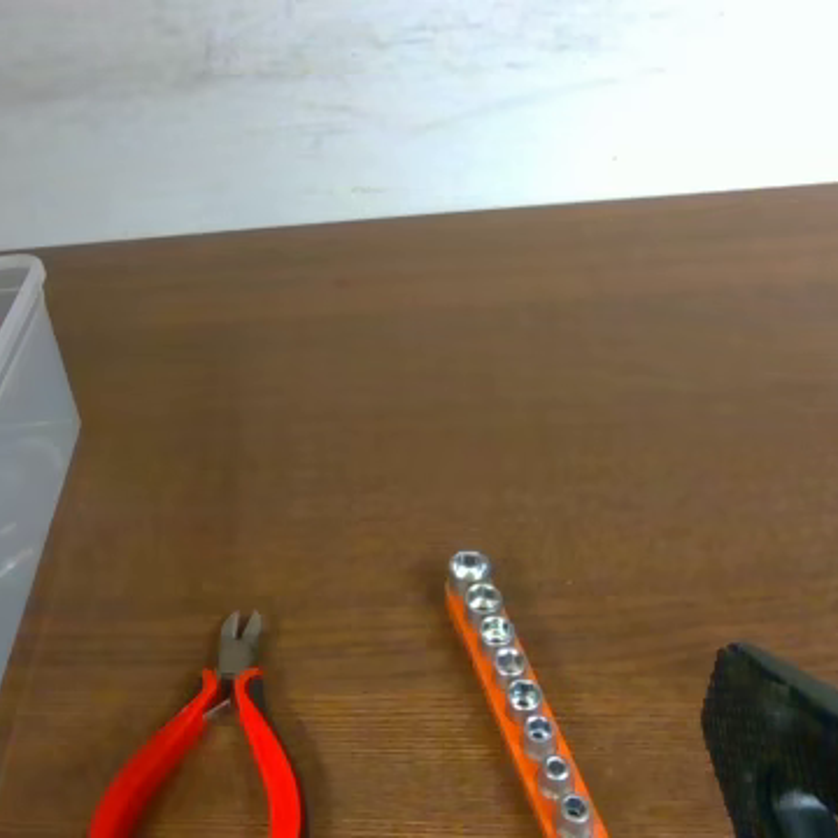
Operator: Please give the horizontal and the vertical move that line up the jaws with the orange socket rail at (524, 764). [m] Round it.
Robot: right by 0.05m, then down by 0.13m
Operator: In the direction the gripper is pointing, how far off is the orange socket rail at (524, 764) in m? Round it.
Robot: about 0.09m
